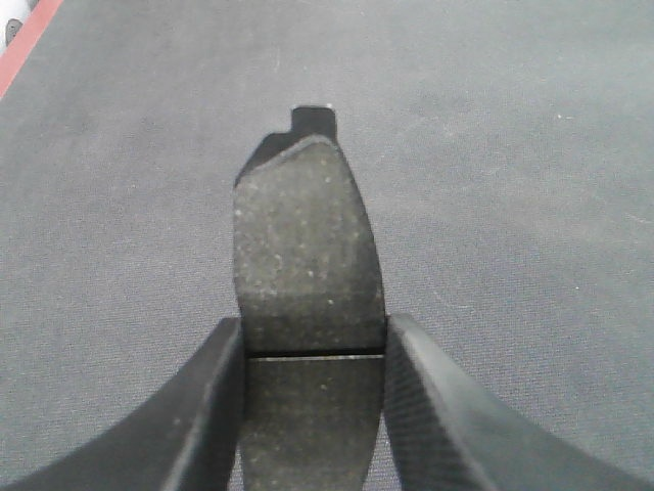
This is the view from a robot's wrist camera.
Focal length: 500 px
### Depth of the point at (533, 198) from the viewer?
(A) 72 cm (B) 45 cm (C) 17 cm (D) 28 cm
B

### Depth of the point at (105, 211) from the viewer?
(A) 21 cm (B) 48 cm (C) 31 cm (D) 13 cm
B

### Depth of the point at (451, 321) from the viewer?
(A) 24 cm (B) 95 cm (C) 37 cm (D) 60 cm
C

### Depth of the point at (539, 45) from the viewer?
(A) 62 cm (B) 89 cm
A

### Depth of the point at (540, 254) from the viewer?
(A) 170 cm (B) 83 cm (C) 41 cm (D) 20 cm
C

### Depth of the point at (180, 364) from the viewer?
(A) 23 cm (B) 37 cm
B

